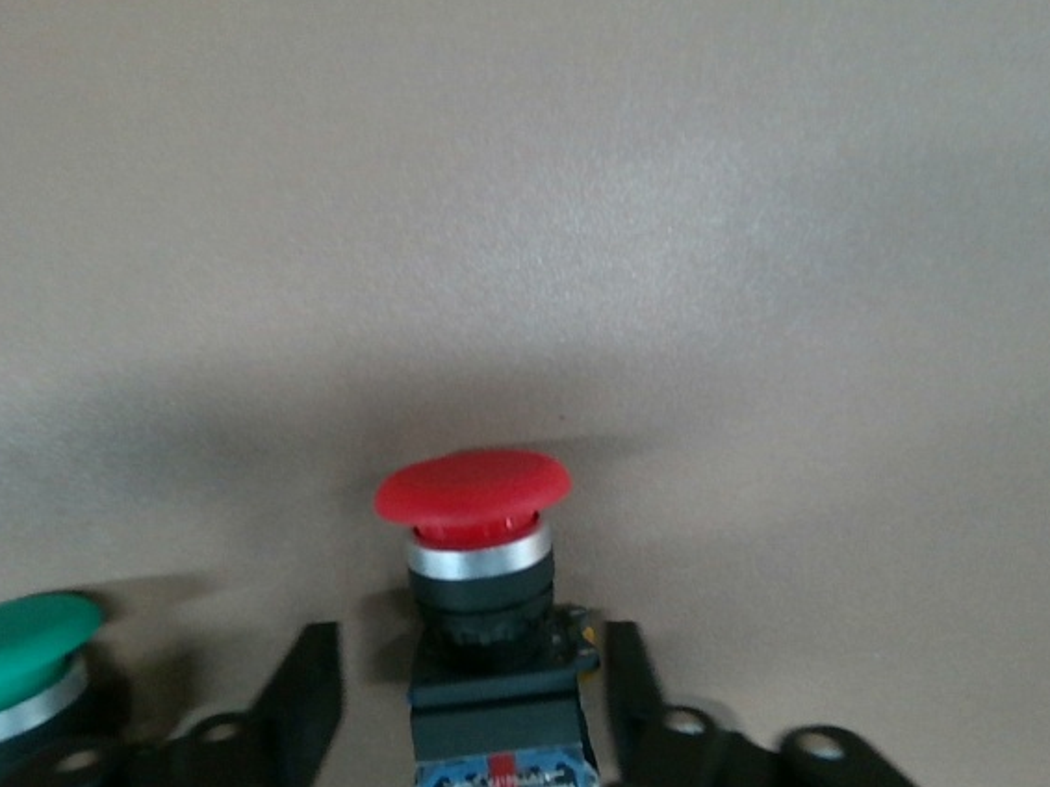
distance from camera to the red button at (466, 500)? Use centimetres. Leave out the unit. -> 14.2
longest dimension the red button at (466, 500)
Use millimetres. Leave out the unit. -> 38
